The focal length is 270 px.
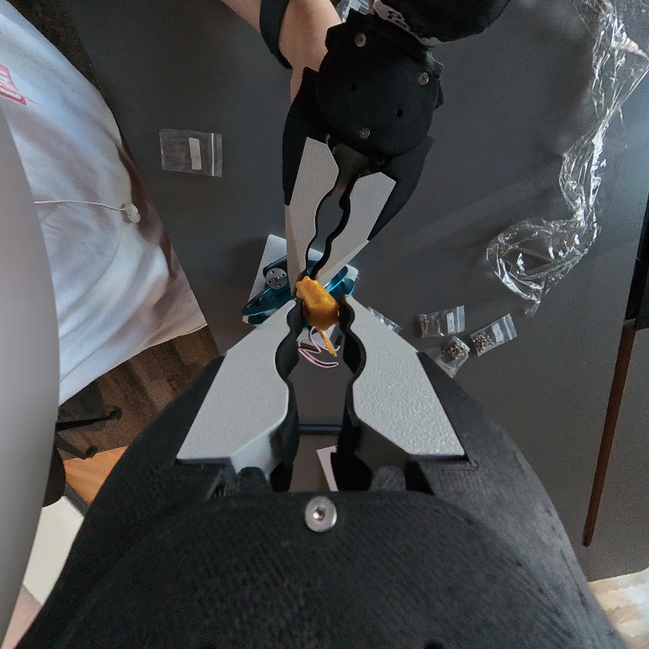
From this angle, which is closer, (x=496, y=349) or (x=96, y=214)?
(x=96, y=214)

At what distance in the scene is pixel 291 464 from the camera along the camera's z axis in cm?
46.1

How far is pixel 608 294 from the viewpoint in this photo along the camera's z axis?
382 mm

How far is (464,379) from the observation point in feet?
1.386

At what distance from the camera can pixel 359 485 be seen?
474 mm

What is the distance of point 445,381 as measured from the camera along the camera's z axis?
8.4cm

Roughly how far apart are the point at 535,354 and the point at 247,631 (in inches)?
19.65

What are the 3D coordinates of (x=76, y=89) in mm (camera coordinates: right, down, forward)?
(-220, -208, 242)

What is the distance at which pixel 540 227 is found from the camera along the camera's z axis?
1.088 feet

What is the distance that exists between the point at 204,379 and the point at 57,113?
30.8 centimetres

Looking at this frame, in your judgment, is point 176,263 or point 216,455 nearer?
point 216,455

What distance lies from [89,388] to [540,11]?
88.68 inches

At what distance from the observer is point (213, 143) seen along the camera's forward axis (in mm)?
290

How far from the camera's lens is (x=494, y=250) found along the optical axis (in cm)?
34.5

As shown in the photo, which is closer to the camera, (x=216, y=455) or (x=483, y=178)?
(x=216, y=455)

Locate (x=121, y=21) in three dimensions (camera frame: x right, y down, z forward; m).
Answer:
(-0.187, -0.280, 0.251)

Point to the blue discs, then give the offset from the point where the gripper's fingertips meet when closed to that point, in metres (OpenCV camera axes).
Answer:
(261, 307), offset (-0.058, -0.003, 0.106)

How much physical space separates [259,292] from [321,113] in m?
0.223
